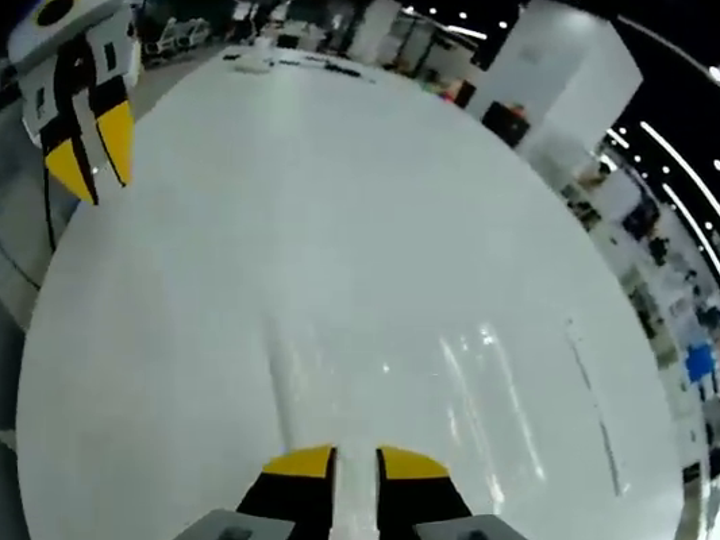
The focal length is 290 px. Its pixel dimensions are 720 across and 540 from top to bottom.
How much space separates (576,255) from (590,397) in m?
0.403

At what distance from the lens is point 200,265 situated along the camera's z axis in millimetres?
192

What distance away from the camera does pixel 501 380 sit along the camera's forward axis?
0.728ft

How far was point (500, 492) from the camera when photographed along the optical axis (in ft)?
0.492

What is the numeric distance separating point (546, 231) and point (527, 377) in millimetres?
422

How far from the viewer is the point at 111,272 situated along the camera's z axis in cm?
15.8

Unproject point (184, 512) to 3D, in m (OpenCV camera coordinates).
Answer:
(-0.095, 0.125, 0.088)

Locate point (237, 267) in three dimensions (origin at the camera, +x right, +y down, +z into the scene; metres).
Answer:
(-0.093, -0.003, 0.202)

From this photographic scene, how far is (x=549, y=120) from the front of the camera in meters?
1.708

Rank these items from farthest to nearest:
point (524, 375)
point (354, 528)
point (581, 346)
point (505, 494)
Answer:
point (581, 346) → point (524, 375) → point (505, 494) → point (354, 528)

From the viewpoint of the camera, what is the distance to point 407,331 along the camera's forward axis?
21.9 centimetres

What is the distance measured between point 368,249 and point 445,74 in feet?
17.633

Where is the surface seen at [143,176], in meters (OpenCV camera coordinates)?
(-0.229, -0.111, 0.232)

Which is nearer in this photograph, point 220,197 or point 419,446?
point 419,446

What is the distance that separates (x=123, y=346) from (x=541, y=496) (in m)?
0.351

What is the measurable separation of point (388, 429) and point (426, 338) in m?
0.084

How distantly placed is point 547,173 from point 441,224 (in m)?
2.484

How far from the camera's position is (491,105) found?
199.0cm

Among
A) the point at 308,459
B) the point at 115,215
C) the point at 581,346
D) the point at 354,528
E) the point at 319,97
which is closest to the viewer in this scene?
the point at 308,459

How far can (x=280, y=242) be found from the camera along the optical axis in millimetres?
233

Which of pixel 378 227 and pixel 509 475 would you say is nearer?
pixel 509 475

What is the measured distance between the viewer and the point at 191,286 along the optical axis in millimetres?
178

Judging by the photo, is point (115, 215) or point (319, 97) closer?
point (115, 215)
